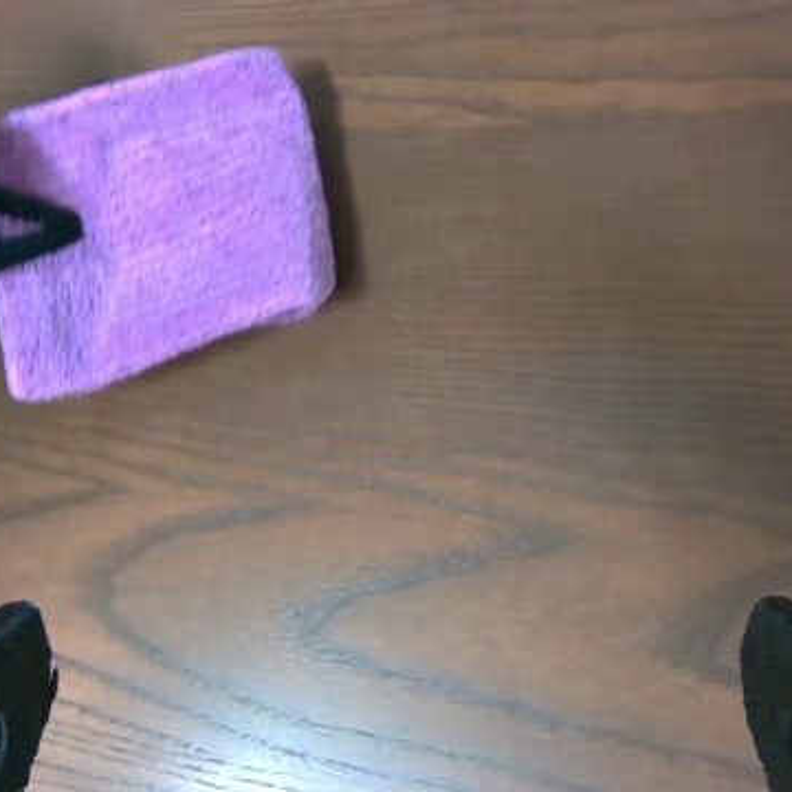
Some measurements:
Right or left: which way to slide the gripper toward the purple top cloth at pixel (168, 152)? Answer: Left.
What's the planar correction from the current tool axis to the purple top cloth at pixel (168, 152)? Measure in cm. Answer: Left by 10cm, up by 4cm.
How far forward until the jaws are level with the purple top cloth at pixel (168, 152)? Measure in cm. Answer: Roughly 26cm.
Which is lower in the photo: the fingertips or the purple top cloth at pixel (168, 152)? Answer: The fingertips.
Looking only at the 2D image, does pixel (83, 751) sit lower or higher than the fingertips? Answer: Lower.
